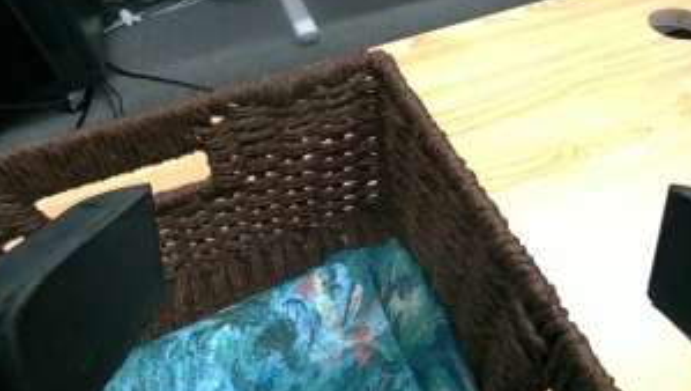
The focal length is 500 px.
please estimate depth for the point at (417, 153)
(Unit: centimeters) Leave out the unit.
20.8
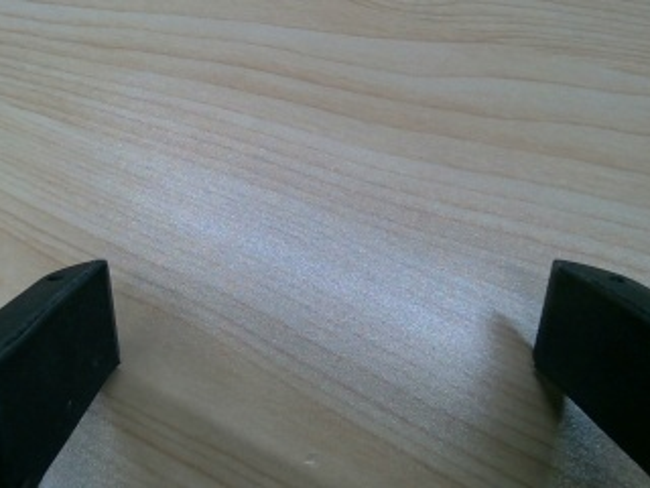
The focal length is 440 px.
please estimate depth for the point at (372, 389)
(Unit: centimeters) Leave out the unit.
9.6
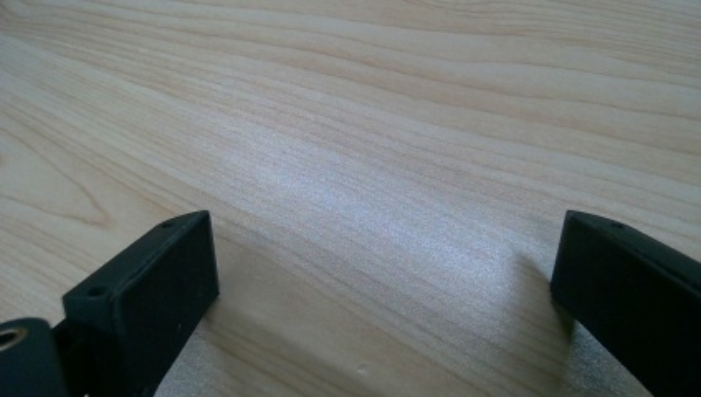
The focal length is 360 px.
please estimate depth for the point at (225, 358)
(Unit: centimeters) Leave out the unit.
9.1
